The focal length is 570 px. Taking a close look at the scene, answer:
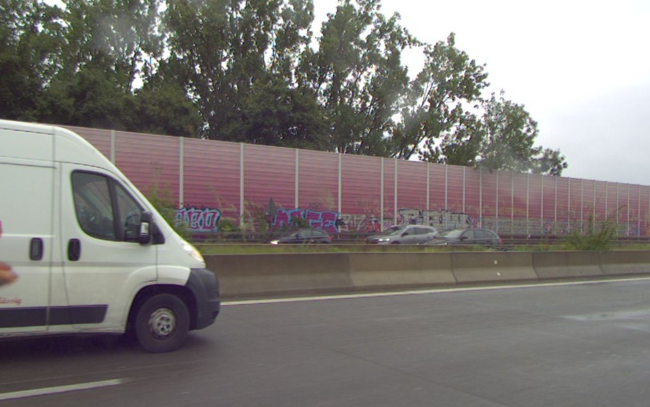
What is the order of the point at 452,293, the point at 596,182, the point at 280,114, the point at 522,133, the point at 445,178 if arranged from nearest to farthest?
the point at 452,293 → the point at 280,114 → the point at 445,178 → the point at 522,133 → the point at 596,182

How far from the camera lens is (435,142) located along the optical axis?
52210 millimetres

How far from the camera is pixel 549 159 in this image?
176 feet

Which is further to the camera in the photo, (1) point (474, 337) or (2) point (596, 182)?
(2) point (596, 182)

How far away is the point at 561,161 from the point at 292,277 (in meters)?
46.7

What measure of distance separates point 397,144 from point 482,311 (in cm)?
4452

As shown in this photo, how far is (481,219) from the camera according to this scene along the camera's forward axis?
4819cm

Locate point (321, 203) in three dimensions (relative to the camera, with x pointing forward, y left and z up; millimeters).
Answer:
(37900, 325, -26)

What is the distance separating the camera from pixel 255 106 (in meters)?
37.6

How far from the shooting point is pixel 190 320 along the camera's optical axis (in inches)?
315

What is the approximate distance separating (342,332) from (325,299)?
3.09 meters

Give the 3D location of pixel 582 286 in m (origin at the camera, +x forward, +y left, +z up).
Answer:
(14.90, -6.23, -1.97)

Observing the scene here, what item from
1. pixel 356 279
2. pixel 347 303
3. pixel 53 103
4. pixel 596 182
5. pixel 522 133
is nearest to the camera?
pixel 347 303

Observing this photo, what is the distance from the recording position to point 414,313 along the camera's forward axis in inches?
371

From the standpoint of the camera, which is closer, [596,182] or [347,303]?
[347,303]

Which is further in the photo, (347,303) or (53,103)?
(53,103)

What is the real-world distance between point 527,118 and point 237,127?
26059 millimetres

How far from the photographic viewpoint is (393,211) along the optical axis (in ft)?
138

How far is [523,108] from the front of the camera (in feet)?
166

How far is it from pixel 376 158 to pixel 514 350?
34.3 meters

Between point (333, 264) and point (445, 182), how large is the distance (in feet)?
111

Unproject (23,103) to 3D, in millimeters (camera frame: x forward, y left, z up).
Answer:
(33297, 18645, 5973)

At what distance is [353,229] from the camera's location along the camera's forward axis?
3847 cm
